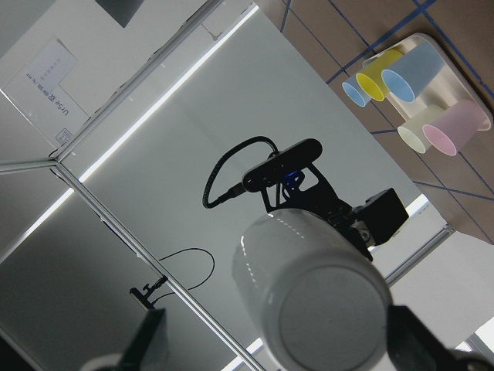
> Does the IKEA cup at (x=412, y=73) surpass 11 cm in width?
A: Yes
B: No
B
> Give me the depth of the IKEA cup at (x=412, y=73).
A: 59.6 cm
B: 29.3 cm
C: 14.4 cm
D: 121.1 cm
A
